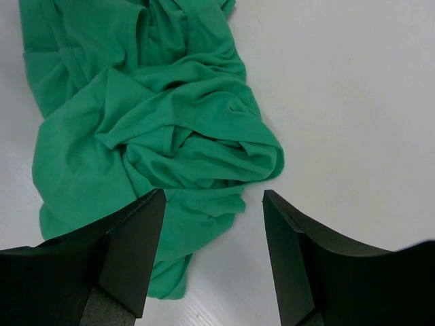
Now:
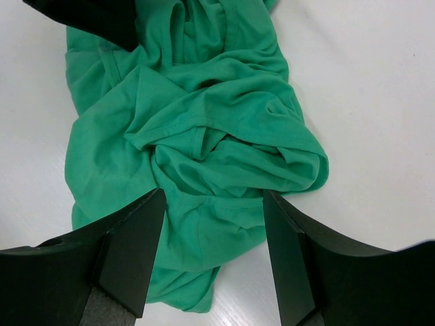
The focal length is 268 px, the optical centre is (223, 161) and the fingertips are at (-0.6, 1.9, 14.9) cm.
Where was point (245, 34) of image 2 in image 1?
[206, 39]
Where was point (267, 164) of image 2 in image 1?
[231, 157]
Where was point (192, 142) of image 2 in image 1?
[162, 140]
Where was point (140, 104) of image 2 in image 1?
[109, 105]
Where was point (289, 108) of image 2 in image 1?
[248, 106]
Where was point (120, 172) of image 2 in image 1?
[93, 171]
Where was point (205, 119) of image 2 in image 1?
[173, 118]
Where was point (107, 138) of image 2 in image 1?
[78, 139]
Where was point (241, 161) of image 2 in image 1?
[208, 155]
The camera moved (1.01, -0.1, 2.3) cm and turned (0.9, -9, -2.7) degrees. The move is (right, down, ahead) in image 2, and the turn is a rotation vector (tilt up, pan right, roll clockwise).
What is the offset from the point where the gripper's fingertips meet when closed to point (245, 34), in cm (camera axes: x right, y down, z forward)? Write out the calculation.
In image 1: (206, 39)
Lens distortion: small
Corrected for the turn = (206, 39) rotated by (-0.9, 9, 2.7) degrees = (254, 44)
Disparity in y = 44 - 34 = 10 px
Pixels from centre = 44 - 161 = -117 px
Depth = (focal length * move down - pixels from centre * move ahead) / disparity = (268 * (-0.1) - (-117) * 2.3) / 10 = (-26.8 - (-269.1)) / 10 = 242.3 / 10 = 24.2 cm
Right of the camera = (x - centre x) * depth / focal length = (245 - 223) * 24.2 / 268 = 2.0 cm
Down from the camera = (y - centre y) * depth / focal length = (34 - 161) * 24.2 / 268 = -11.5 cm
Offset = (right, down, depth) - fingertips = (2.0, -11.5, 24.2) - (-0.6, 1.9, 14.9) = (2.6, -13.4, 9.3) cm
Between the fingers? no
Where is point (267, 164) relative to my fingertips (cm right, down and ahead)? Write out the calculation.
In image 1: (231, 157)
Lens distortion: small
Corrected for the turn = (231, 157) rotated by (-0.9, 9, 2.7) degrees = (274, 163)
Disparity in x = 274 - 267 = 7 px, too small to triangulate
Depth by eye ~ 24.4 cm
Right of the camera = (x - centre x) * depth / focal length = (267 - 223) * 24.4 / 268 = 4.0 cm
Down from the camera = (y - centre y) * depth / focal length = (164 - 161) * 24.4 / 268 = 0.3 cm
Offset = (right, down, depth) - fingertips = (4.0, 0.3, 24.4) - (-0.6, 1.9, 14.9) = (4.6, -1.6, 9.5) cm
Between the fingers? no
